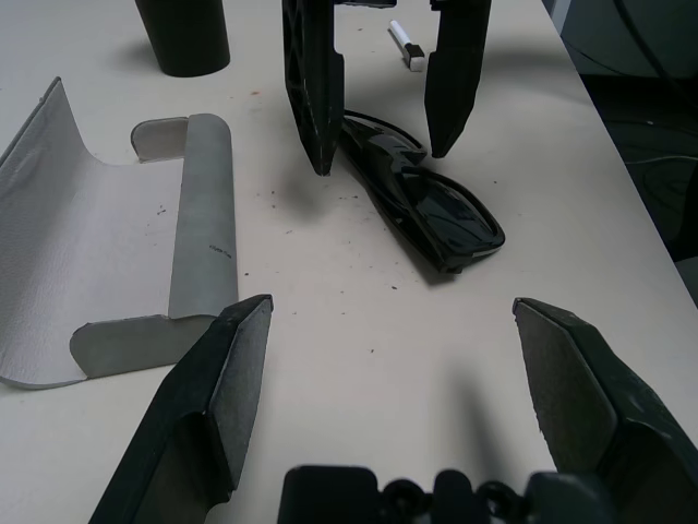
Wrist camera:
What's the camera's distance to the sunglasses located at (437, 207)?
Options: 35.5 centimeters | 19.8 centimeters
Answer:
19.8 centimeters
Is it the case that the point at (696, 385) is closer to the camera than the point at (611, 61)?
Options: Yes | No
Answer:
Yes
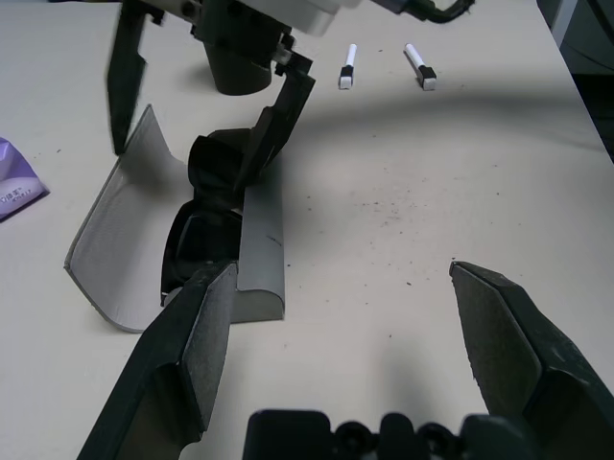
What's the camera's distance to the point at (163, 289)?
Options: 18.8 centimeters | 10.6 centimeters
Answer:
18.8 centimeters
Is it the case that the point at (571, 438) is closer to the camera than the black sunglasses located at (206, 216)?
Options: No | Yes
Answer:
Yes
